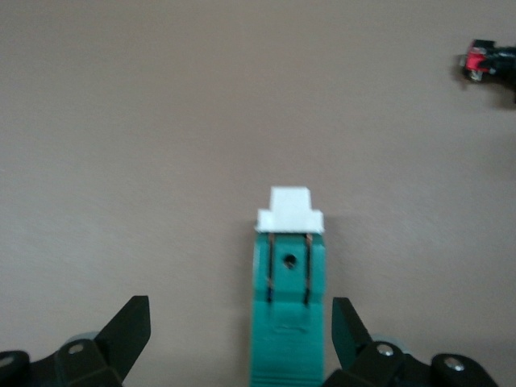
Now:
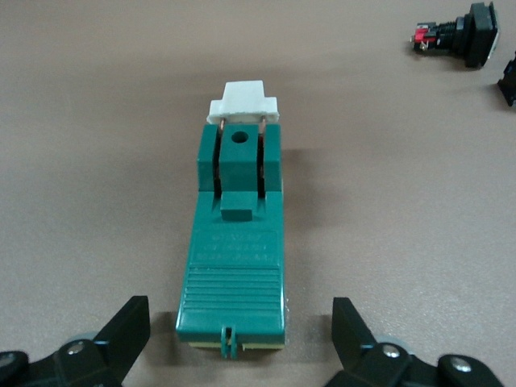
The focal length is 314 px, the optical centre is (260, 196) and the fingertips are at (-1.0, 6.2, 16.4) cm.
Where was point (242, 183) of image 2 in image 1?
[290, 299]
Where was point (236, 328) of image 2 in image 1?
out of view
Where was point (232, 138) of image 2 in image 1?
[283, 260]
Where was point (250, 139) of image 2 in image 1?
[298, 263]
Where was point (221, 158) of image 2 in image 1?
[274, 284]
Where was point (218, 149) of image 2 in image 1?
[270, 266]
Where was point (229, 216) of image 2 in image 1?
[281, 330]
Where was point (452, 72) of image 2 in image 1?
[500, 109]
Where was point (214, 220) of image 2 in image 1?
[268, 331]
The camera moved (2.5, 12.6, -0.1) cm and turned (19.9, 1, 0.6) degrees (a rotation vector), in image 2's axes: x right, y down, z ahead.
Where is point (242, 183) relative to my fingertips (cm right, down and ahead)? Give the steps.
Same point in image 1: (290, 299)
Lens distortion: small
With the camera's turn undone = (290, 299) rotated by (-19.9, -1, -0.6) degrees = (292, 441)
Parallax in y = 441 - 183 = 258 px
Pixels from centre = 441 - 196 = 245 px
Depth = (focal length · move down - pixels from centre · move ahead) / parallax = (314 · 12.6 - 245 · (-0.1)) / 258 = (3956.4 - (-24.5)) / 258 = 3980.9 / 258 = 15.4 cm
Right of the camera = (x - centre x) · depth / focal length = (242 - 260) · 15.4 / 314 = -0.9 cm
Down from the camera = (y - centre y) · depth / focal length = (183 - 196) · 15.4 / 314 = -0.6 cm
Offset = (right, down, depth) - fingertips = (-0.9, -0.6, 15.4) - (-1.0, 6.2, 16.4) = (0.1, -6.8, -1.0) cm
Between the fingers? no
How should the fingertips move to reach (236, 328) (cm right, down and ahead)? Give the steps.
Same point in image 1: out of view, so can't triangulate
Depth by eye ≈ 11.8 cm
Right of the camera = (x - centre x) · depth / focal length = (236 - 260) · 11.8 / 314 = -0.9 cm
Down from the camera = (y - centre y) · depth / focal length = (328 - 196) · 11.8 / 314 = 5.0 cm
Offset = (right, down, depth) - fingertips = (-0.9, 5.0, 11.8) - (-1.0, 6.2, 16.4) = (0.1, -1.2, -4.6) cm
Between the fingers? maybe
